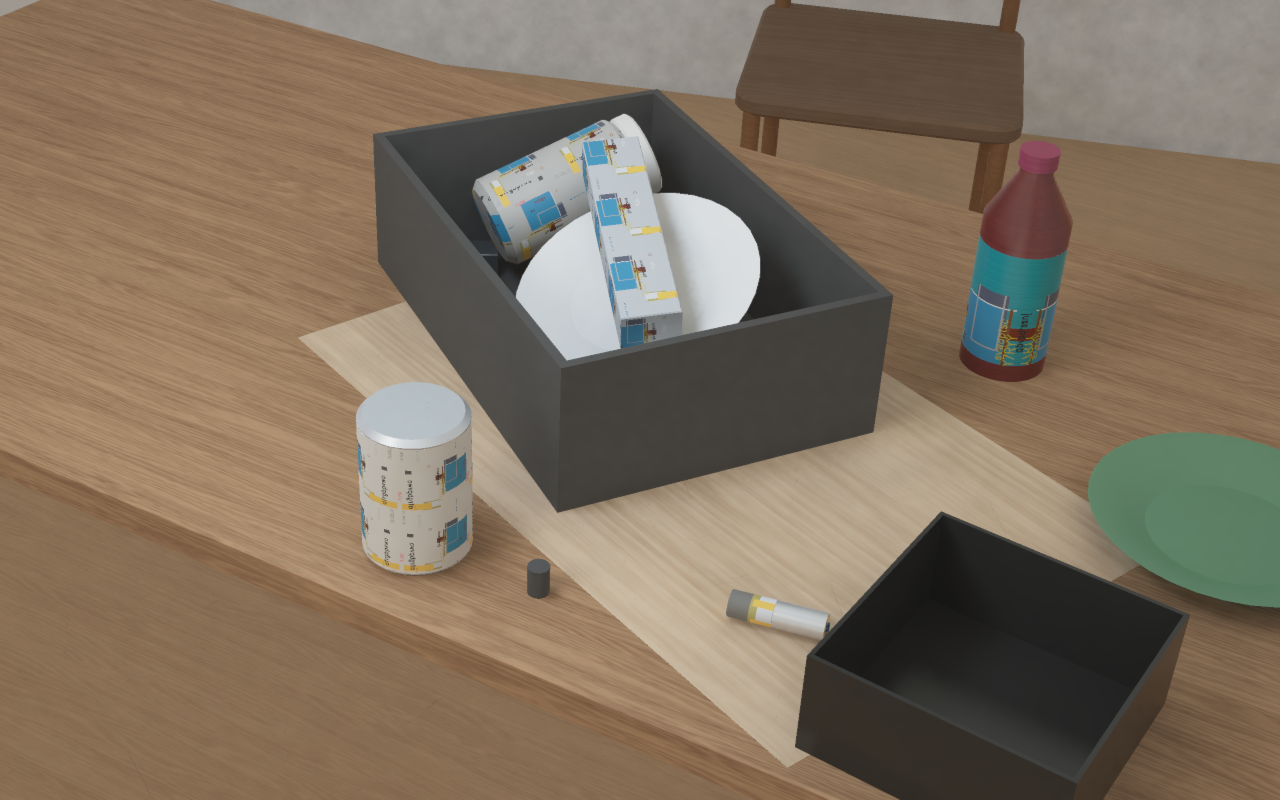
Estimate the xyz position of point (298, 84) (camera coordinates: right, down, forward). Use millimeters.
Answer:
(-348, -322, 1817)

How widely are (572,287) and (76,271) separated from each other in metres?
0.43

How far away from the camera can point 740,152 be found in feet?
5.69

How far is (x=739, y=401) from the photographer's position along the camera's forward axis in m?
1.26

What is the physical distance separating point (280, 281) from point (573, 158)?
0.880 ft

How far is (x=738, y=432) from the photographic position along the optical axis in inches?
50.38

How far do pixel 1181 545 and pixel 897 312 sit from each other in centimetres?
34.8

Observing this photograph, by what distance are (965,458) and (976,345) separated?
125mm

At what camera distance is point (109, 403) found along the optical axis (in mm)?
1329

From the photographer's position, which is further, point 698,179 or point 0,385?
point 698,179

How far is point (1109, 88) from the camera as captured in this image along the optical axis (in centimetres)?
365.9

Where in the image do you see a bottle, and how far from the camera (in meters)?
[1018, 271], 1.356 meters

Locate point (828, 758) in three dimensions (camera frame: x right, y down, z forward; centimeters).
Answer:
(11.1, 21.1, 105.1)

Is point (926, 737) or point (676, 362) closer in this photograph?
point (926, 737)

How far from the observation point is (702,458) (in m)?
1.28

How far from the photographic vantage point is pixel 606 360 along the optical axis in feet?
3.90

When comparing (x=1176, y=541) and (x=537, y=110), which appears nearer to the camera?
(x=1176, y=541)

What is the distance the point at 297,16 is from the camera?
12.820ft

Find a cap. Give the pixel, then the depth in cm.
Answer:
[538, 578], 115.6 cm
